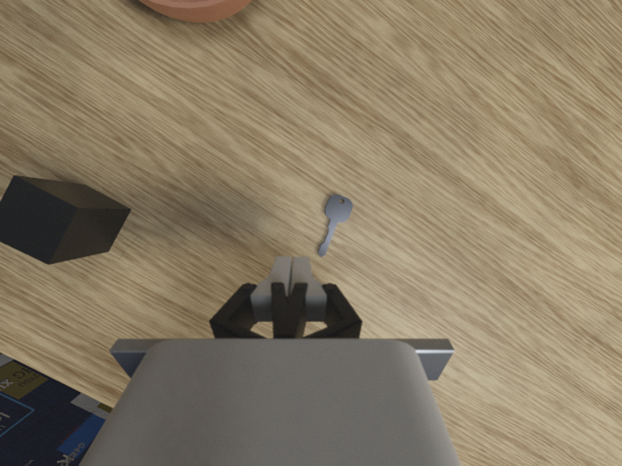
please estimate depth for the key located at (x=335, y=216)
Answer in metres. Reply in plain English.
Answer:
The estimated depth of the key located at (x=335, y=216) from the camera is 0.194 metres.
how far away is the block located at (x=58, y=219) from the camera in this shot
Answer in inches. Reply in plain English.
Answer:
From where the picture was taken, the block located at (x=58, y=219) is about 5.4 inches away.
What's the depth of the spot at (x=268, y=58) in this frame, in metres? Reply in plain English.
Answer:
Relative to the camera, the spot at (x=268, y=58) sits at a depth of 0.182 metres.
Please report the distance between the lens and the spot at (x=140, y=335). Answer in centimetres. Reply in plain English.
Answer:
In this image, the depth of the spot at (x=140, y=335) is roughly 19.3 centimetres.
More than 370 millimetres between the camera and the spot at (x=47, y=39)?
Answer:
no
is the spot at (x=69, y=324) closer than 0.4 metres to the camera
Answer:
yes
